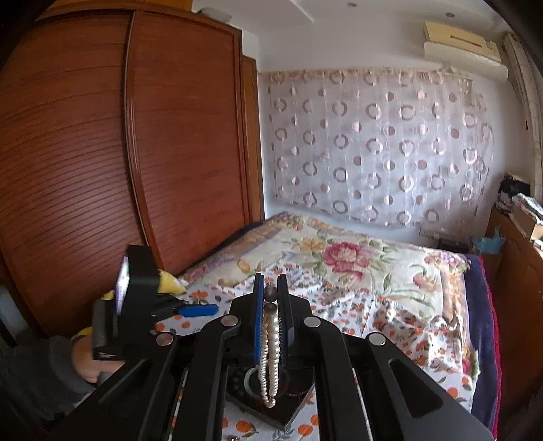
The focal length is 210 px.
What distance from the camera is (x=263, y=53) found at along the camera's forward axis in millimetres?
1761

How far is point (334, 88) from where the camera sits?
156.5 centimetres

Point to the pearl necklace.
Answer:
[270, 343]

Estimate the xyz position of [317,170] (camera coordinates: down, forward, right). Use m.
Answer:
(-0.588, 2.010, 0.467)

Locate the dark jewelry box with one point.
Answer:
(285, 411)

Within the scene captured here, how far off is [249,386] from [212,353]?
0.276m

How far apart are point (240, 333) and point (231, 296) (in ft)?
1.379

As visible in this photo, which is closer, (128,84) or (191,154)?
(128,84)

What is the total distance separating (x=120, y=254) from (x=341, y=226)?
193.7 cm

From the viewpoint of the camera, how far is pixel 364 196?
1838mm

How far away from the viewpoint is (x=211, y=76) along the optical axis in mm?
893

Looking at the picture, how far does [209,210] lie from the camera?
1.138 meters

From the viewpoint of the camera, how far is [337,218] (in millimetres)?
2078

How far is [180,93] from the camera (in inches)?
30.78

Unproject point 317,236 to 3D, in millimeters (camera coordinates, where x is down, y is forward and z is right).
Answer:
(49, 1266, 288)

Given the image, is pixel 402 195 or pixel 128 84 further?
pixel 402 195

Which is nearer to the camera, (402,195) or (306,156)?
(402,195)

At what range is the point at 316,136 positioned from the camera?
1872mm

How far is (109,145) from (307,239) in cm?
115.2
